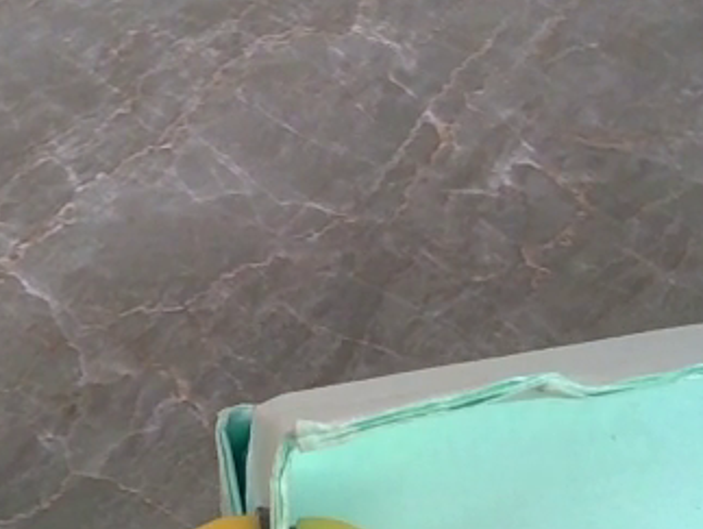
Prompt: Is the box at (675, 510) farther from the camera than the spot at (556, 155), or is it the other way around?
Response: Measured from the camera, the farther of the box at (675, 510) and the spot at (556, 155) is the spot at (556, 155).

Prompt: Distance between the box at (675, 510) and the spot at (640, 262) please
[inches]
Response: Going straight from the box at (675, 510) to the spot at (640, 262) covers 6.6 inches.

Prompt: From this vantage point, how far off is the spot at (693, 157)? [inches]
Response: Judging by eye, the spot at (693, 157) is 11.5 inches from the camera.

Prompt: Let me know the depth of the spot at (545, 257). [inches]
Response: The distance between the lens and the spot at (545, 257) is 10.2 inches.

Prompt: How far into the scene is the spot at (640, 262), counting from the camera? [inches]
Response: The range from the camera to the spot at (640, 262) is 10.4 inches.

